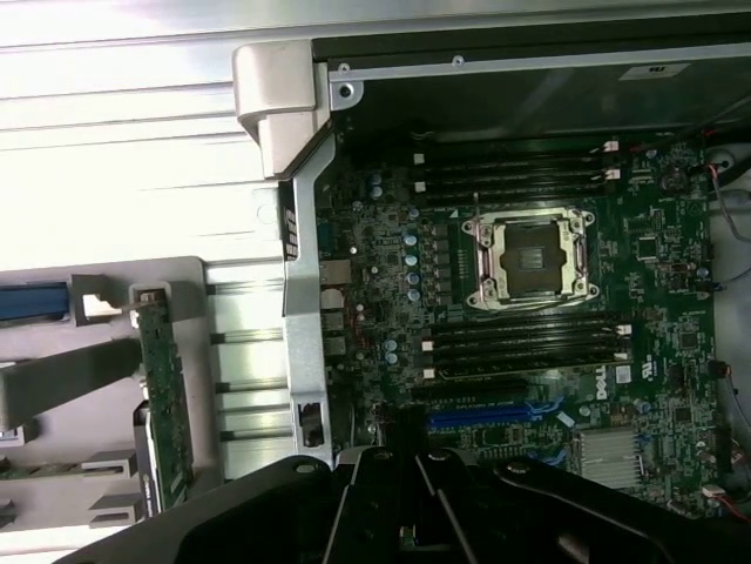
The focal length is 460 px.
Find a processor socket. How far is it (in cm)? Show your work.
Pixel: (530, 249)
Edge pixels: (476, 261), (585, 254)
Apparent size = sqrt((585 - 476)**2 + (261 - 254)**2) = 109 px
Real size ~ 8.4 cm
Distance from the camera = focal length * real size / apparent size = 460 * 8.4 / 109 = 35.4 cm
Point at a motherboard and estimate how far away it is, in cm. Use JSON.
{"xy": [518, 287], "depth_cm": 35.1}
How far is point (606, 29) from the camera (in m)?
0.202
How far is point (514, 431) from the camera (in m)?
0.357
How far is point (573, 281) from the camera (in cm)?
35.1
